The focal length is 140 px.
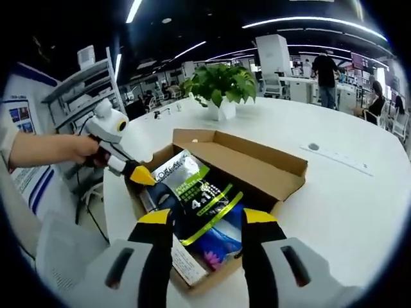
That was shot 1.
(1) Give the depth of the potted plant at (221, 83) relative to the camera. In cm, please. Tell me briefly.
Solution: That's 53.0 cm.
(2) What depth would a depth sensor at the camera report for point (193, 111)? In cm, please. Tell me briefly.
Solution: Roughly 97.4 cm from the viewpoint.
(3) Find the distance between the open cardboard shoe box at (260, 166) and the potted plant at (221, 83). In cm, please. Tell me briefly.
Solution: Just about 41.4 cm.
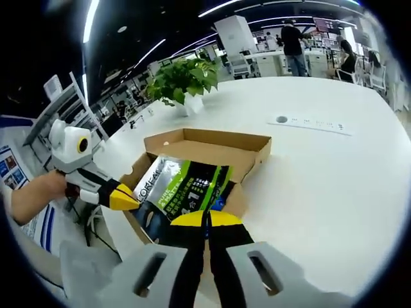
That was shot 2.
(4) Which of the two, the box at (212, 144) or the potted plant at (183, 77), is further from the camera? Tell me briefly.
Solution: The potted plant, it's more distant.
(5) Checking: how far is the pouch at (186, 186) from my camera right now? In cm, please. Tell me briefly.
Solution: The pouch at (186, 186) sits about 16.2 cm away.
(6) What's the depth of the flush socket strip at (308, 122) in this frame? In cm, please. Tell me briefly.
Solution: Depth: 32.4 cm.
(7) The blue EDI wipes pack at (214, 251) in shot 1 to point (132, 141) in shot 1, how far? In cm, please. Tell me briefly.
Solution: Estimated: 75.8 cm.
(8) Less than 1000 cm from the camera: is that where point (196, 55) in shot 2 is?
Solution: Yep.
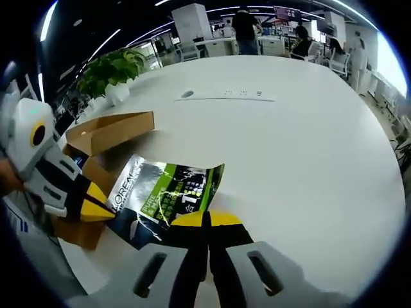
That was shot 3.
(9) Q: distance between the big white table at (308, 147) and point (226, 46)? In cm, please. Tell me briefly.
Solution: I'd say 305.9 cm.
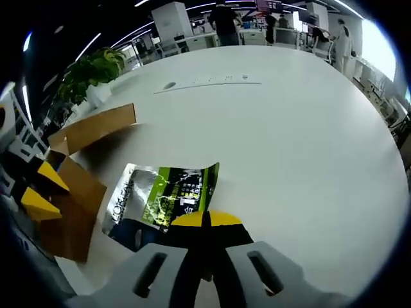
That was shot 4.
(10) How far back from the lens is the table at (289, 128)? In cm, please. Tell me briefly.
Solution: It's roughly 16.8 cm from the lens.
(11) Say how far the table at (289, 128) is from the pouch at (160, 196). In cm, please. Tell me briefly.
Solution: Looks like 19.5 cm.
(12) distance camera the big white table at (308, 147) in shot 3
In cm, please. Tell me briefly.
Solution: Its depth is about 17.7 cm.
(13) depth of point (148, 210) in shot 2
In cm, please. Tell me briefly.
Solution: It's roughly 17.3 cm from the lens.
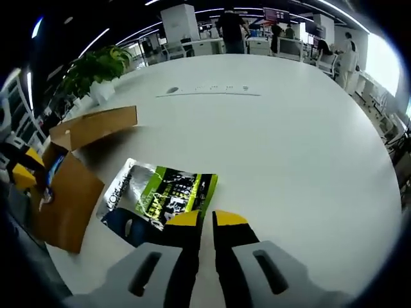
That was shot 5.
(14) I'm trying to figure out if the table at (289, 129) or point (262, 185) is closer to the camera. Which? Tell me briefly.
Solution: Point (262, 185) is nearer the lens.
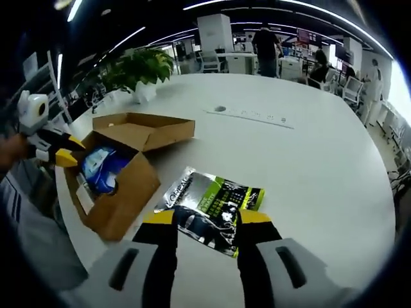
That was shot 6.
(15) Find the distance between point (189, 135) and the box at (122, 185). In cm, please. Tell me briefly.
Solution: It's about 18.2 cm.
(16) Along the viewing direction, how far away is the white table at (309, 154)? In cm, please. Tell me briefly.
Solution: Depth: 25.0 cm.
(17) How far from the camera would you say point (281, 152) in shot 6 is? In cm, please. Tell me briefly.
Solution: Somewhere near 26.8 cm.
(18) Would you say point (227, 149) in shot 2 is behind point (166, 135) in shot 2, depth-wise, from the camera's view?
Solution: Nope.
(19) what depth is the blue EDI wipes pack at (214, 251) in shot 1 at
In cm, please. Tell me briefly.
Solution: Around 15.1 cm.
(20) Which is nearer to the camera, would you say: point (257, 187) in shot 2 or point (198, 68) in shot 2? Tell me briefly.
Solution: It's point (257, 187) in shot 2.
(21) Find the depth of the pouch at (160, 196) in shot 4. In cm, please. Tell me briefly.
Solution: Approximately 14.7 cm.
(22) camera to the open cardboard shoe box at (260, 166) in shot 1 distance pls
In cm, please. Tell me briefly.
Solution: Looks like 28.2 cm.
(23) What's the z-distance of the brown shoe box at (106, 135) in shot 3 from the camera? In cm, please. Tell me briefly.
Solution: The camera is 16.6 cm from the brown shoe box at (106, 135) in shot 3.
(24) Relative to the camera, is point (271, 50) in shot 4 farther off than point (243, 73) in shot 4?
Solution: Yep.
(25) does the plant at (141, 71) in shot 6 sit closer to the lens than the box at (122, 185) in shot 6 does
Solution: Nope.
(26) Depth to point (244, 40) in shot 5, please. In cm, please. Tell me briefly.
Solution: Somewhere near 185.4 cm.
